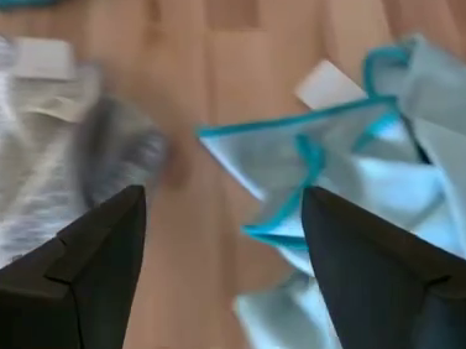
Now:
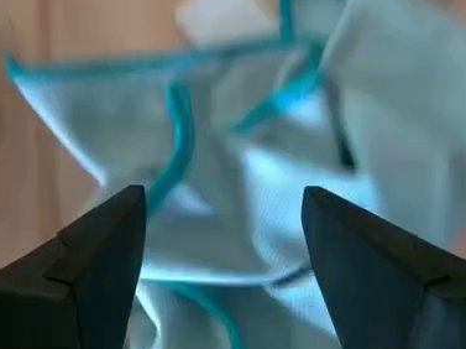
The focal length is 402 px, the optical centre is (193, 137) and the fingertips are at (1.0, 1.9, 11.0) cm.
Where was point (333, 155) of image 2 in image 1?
[415, 156]
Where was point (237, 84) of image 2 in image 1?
[343, 133]
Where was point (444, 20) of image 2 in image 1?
out of view
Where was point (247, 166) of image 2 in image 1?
[359, 169]
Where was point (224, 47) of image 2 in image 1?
[331, 107]
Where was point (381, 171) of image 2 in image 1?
[448, 163]
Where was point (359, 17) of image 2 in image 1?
[420, 79]
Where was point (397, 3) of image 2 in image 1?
[447, 72]
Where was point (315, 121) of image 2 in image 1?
[400, 139]
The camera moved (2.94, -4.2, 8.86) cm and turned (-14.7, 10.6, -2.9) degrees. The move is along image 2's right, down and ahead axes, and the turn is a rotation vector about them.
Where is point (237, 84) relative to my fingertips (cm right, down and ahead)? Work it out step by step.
In image 1: (343, 133)
Lens distortion: small
Without the rotation = (343, 133) rotated by (14.7, -10.6, 2.9) degrees = (269, 36)
Parallax in y = 36 - 84 = -48 px
Pixels from centre = 36 - 137 = -101 px
Depth = (focal length * move down - pixels from centre * move ahead) / parallax = (402 * (-4.2) - (-101) * 8.86) / (-48) = (-1688.4 - (-894.86)) / (-48) = -793.54 / (-48) = 16.5 cm
Right of the camera = (x - centre x) * depth / focal length = (237 - 193) * 16.5 / 402 = 1.8 cm
Down from the camera = (y - centre y) * depth / focal length = (84 - 137) * 16.5 / 402 = -2.2 cm
Offset = (right, down, depth) - fingertips = (1.8, -2.2, 16.5) - (1.0, 1.9, 11.0) = (0.8, -4.1, 5.5) cm
Between the fingers? no
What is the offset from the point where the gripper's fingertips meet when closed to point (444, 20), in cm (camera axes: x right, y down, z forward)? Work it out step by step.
In image 1: out of view, so can't triangulate
Depth ~ 16.5 cm
Right of the camera = (x - centre x) * depth / focal length = (444 - 193) * 16.5 / 402 = 10.3 cm
Down from the camera = (y - centre y) * depth / focal length = (20 - 137) * 16.5 / 402 = -4.8 cm
Offset = (right, down, depth) - fingertips = (10.3, -4.8, 16.5) - (1.0, 1.9, 11.0) = (9.3, -6.7, 5.5) cm
Between the fingers? no
